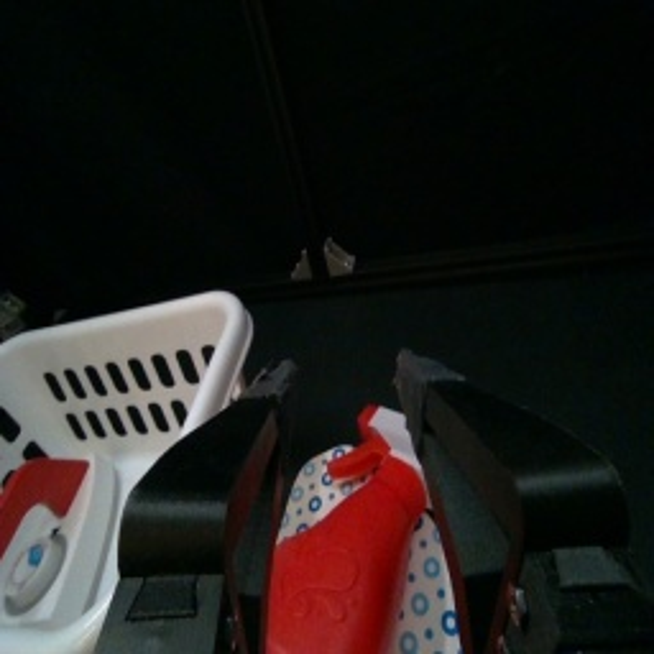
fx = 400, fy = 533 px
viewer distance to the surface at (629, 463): 267 mm
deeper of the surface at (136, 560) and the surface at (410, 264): The surface at (410, 264)
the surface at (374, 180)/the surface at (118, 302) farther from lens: The surface at (118, 302)
